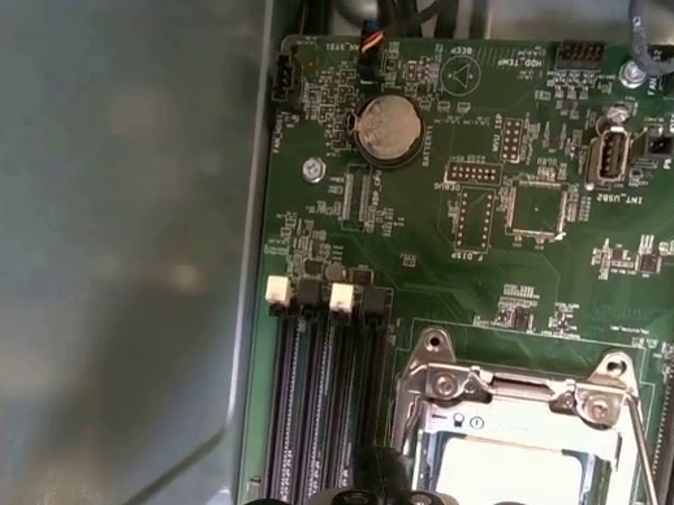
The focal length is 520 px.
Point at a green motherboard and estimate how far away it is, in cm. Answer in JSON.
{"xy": [564, 221], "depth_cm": 15.8}
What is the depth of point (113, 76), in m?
0.098
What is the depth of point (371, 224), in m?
0.170
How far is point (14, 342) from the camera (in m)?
0.083
